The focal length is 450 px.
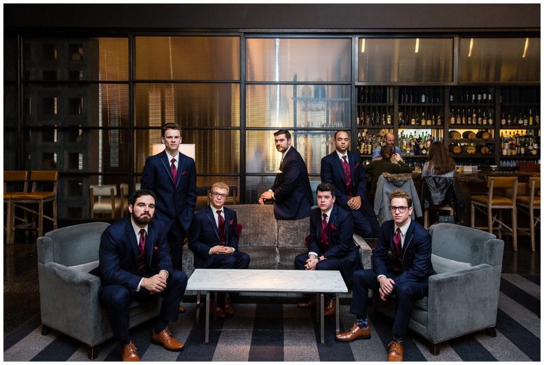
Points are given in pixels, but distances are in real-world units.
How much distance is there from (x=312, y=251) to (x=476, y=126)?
549 cm

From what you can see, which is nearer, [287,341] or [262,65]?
[287,341]

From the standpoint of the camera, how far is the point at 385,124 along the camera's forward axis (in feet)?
26.0

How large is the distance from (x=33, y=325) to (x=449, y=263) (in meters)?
3.02

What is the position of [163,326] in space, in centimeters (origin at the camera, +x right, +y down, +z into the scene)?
(-70, 93, 295)

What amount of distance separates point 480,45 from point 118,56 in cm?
521

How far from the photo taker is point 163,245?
3.14 metres

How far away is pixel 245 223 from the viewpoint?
4.50 m

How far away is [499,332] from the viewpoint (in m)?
3.18

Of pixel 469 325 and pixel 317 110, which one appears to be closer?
pixel 469 325

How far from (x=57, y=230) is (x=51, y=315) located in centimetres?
61

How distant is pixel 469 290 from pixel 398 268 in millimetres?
479

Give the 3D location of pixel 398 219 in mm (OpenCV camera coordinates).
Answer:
(858, 253, 3092)

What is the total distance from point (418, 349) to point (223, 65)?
481 centimetres

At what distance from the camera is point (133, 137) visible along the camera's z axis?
6.54 m

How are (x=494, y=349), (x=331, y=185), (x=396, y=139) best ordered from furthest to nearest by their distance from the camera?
(x=396, y=139) > (x=331, y=185) > (x=494, y=349)

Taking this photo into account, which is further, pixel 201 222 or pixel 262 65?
pixel 262 65

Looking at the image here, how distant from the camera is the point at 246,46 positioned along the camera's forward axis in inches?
255

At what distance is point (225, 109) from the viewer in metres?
6.54

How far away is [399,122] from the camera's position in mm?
7977

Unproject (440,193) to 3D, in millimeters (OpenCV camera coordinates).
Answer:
(2086, 138, 5625)

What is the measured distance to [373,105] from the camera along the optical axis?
25.8 feet

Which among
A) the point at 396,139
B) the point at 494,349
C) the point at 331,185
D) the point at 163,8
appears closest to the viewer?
the point at 494,349
